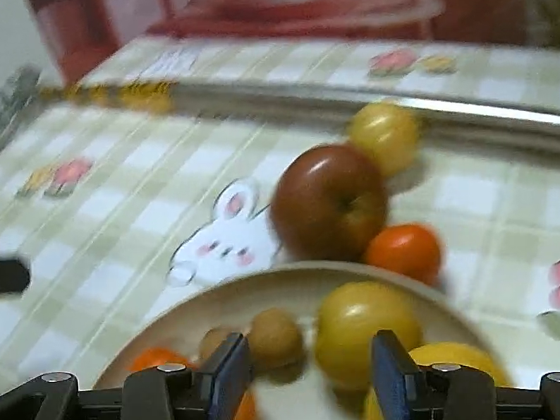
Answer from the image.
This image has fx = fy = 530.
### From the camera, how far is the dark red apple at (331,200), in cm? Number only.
26.2

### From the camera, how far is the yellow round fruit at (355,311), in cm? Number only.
21.2

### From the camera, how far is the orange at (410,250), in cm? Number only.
24.9

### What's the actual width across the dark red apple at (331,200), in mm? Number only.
60

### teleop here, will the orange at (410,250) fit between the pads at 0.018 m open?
no

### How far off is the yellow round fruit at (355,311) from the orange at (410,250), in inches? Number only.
2.0

